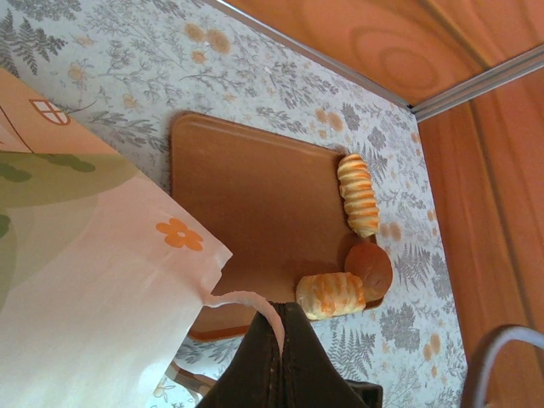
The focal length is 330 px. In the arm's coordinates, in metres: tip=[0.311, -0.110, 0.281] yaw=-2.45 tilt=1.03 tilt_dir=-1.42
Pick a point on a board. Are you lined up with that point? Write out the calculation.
Board: at (255, 196)
Spot straight below the gripper: (77, 326)
Gap right in the picture ≈ 0.187 m
Gap up in the picture ≈ 0.169 m
Picture right, in the arm's axes = (cos(yaw), sin(yaw)) = (cos(-2.45), sin(-2.45)) = (-0.770, -0.638)
Picture up, in the arm's axes = (-sin(yaw), cos(yaw)) = (0.638, -0.770)
Move = gap right × picture right + gap up × picture up = 0.187 × (-0.770, -0.638) + 0.169 × (0.638, -0.770) = (-0.036, -0.249) m
New position = tip + move = (0.311, -0.110) + (-0.036, -0.249) = (0.275, -0.359) m
Distance to move = √((-0.036)² + (-0.249)²) = 0.252 m
Lined up (within 0.02 m)? 0.252 ≥ 0.02, so no
